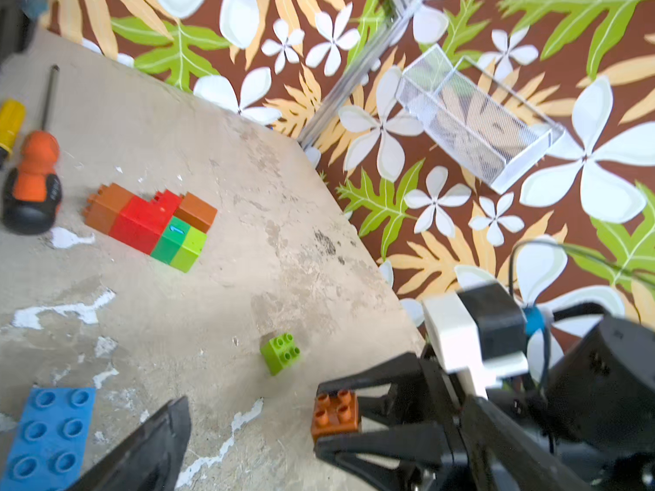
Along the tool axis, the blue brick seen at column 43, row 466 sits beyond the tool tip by 3.0cm.
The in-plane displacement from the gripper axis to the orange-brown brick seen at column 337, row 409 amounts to 0.5cm to the right and 9.6cm down.
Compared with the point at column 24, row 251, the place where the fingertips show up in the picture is lower.
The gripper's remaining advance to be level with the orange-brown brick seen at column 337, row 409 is 7.2cm.
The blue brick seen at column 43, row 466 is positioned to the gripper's left.
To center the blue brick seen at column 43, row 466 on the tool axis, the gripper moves 15.8cm to the left and 8.4cm down.
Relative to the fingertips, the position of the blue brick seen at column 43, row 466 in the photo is lower.
